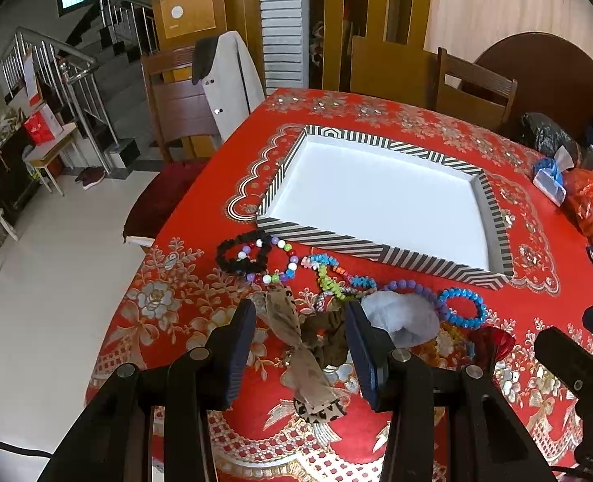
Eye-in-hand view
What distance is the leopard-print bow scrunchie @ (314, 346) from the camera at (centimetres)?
About 21.6 centimetres.
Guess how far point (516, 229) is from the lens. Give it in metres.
Maybe 0.321 metres.
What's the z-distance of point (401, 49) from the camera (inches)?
Estimated at 29.1 inches.
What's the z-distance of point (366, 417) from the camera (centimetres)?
18.7 centimetres or so.
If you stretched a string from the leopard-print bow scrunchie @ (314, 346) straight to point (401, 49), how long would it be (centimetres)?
Somewhere around 108.9 centimetres.
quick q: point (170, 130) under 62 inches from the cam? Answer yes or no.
Yes
